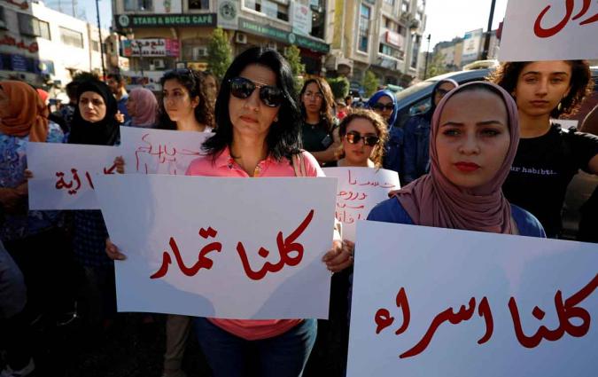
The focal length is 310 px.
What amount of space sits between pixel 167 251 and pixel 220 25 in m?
28.4

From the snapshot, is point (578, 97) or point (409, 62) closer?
point (578, 97)

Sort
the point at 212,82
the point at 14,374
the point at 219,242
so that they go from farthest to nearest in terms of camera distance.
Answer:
1. the point at 212,82
2. the point at 14,374
3. the point at 219,242

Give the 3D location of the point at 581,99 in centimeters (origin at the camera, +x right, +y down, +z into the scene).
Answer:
(143, -45, 155)

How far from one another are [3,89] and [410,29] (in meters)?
53.4

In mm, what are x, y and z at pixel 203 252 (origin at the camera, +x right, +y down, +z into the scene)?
(-359, 239, 1148)

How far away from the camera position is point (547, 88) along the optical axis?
4.60 feet

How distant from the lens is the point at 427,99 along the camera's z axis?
3.54 meters

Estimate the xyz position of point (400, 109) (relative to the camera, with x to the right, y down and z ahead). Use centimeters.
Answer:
(118, -91, 355)

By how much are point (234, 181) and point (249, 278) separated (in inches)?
14.6

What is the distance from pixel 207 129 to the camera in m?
2.41

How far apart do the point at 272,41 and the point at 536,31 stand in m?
30.6

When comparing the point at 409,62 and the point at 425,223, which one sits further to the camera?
the point at 409,62

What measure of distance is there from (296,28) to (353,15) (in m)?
8.89

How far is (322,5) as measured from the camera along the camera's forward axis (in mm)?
32688

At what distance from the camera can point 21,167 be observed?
2.00 metres

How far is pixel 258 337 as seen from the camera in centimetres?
127

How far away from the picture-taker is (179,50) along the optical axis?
2675 centimetres

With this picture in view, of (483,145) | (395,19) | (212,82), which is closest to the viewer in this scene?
(483,145)

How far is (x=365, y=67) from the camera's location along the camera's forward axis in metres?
38.4

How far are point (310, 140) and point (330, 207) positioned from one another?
199cm

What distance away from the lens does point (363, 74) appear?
1517 inches
